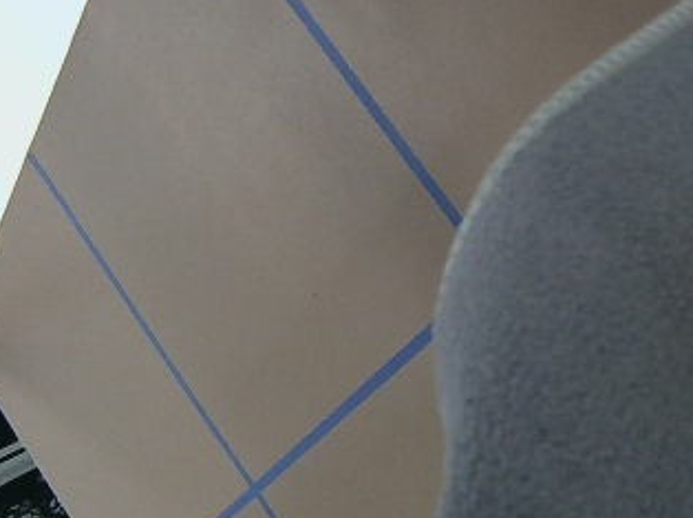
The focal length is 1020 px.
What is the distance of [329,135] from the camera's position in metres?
0.725

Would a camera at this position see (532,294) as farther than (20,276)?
No

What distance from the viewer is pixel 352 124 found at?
2.317ft

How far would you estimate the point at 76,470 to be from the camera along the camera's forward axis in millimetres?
1224

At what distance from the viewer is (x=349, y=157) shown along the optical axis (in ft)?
2.359

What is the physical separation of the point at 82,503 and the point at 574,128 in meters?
1.116

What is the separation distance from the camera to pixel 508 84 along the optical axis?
0.602 metres

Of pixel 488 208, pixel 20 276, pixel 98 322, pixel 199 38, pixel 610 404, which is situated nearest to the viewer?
pixel 610 404

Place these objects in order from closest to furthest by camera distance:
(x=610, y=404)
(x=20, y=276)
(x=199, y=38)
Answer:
1. (x=610, y=404)
2. (x=199, y=38)
3. (x=20, y=276)

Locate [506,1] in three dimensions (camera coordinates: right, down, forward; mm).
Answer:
(92, -148, 585)

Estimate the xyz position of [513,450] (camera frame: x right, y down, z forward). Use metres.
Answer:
(0.036, 0.041, 0.217)

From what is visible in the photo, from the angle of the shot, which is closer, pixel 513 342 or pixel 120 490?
pixel 513 342

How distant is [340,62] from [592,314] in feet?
1.622

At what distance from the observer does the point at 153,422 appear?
3.451 ft

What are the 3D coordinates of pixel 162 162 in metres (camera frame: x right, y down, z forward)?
(-0.155, -0.082, 0.880)

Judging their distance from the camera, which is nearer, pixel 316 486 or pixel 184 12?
pixel 184 12

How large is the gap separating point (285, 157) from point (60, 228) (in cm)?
37.0

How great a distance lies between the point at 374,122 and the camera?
0.690 meters

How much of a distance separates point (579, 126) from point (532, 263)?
0.041 metres

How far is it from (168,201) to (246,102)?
158 millimetres

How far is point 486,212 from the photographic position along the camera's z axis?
0.241 metres

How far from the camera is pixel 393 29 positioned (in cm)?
65.1

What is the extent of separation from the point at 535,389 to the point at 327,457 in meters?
0.657
